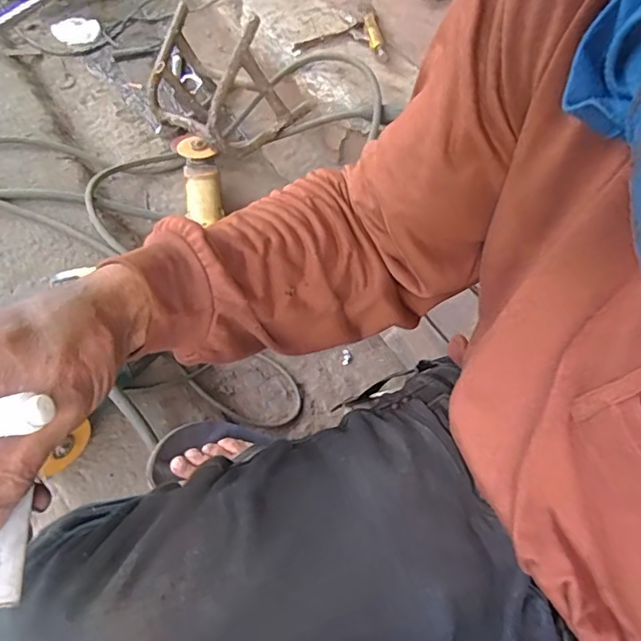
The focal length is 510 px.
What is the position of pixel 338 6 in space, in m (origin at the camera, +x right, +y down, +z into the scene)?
(0.032, -0.663, 1.152)

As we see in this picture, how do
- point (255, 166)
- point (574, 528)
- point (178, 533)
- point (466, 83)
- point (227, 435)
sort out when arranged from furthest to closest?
point (255, 166), point (227, 435), point (574, 528), point (466, 83), point (178, 533)

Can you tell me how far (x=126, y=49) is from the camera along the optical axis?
1.299m

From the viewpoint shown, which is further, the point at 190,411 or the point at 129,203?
the point at 129,203

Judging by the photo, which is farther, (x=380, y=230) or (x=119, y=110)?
(x=119, y=110)

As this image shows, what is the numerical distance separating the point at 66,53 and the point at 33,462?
4.544ft

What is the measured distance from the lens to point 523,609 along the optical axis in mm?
296

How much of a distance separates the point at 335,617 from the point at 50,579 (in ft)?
0.449

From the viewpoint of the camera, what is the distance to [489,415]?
0.291 m

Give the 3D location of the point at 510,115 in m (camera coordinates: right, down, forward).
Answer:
(0.088, -0.096, 0.259)

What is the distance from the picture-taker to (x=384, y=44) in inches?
40.59

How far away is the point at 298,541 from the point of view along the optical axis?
0.831ft

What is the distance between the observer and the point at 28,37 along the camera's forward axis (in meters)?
1.275

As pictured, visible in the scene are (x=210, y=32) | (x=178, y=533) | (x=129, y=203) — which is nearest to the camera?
(x=178, y=533)

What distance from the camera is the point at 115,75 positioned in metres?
1.227

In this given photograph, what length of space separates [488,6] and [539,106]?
0.055 meters

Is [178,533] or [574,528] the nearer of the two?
[178,533]

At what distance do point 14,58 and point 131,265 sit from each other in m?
1.262

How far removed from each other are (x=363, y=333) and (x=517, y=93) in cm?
21.0

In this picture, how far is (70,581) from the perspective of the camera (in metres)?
0.210

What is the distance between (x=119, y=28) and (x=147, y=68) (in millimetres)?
209

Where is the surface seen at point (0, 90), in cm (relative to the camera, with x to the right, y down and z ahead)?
(-67.5, -48.2, 106.3)

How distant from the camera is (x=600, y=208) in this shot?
219mm
